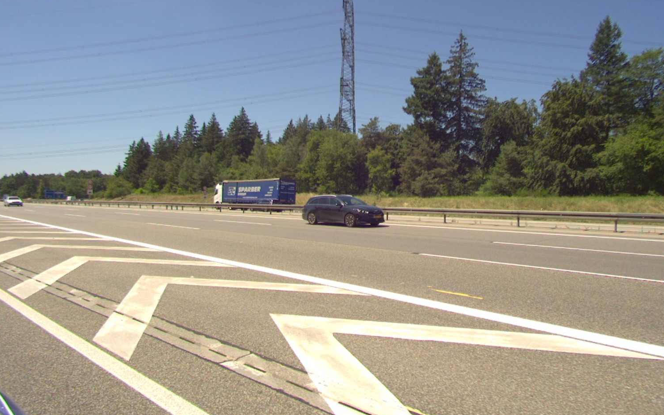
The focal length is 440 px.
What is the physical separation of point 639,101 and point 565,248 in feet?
215

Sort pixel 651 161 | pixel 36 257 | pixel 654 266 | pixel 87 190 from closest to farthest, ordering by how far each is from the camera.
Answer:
pixel 654 266 → pixel 36 257 → pixel 651 161 → pixel 87 190

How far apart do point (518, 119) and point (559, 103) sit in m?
14.8

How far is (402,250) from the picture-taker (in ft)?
41.2

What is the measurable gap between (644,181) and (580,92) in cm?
1714

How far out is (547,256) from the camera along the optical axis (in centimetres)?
1064

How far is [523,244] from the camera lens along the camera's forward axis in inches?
530

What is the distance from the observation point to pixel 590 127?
186ft

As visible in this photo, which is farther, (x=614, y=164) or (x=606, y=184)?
(x=606, y=184)

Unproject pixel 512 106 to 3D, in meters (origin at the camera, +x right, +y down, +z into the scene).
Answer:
(31.94, -17.37, 75.69)

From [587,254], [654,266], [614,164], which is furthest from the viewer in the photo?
[614,164]

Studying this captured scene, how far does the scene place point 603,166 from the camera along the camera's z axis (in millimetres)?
54292

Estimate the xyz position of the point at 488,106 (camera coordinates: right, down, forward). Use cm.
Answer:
(2807, -1754, 7702)

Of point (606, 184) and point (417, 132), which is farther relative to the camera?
point (417, 132)

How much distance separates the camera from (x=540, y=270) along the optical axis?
341 inches

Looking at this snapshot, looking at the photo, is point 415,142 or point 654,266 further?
point 415,142

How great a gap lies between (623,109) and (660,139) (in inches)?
381

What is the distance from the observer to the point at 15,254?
13801mm

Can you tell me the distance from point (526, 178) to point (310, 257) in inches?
2327

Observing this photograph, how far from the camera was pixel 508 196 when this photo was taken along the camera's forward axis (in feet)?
208

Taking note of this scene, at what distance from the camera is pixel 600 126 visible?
5670 cm

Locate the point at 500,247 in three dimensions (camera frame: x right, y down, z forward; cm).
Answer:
(506, 115, 1304)

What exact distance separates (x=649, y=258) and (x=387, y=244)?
23.2 feet
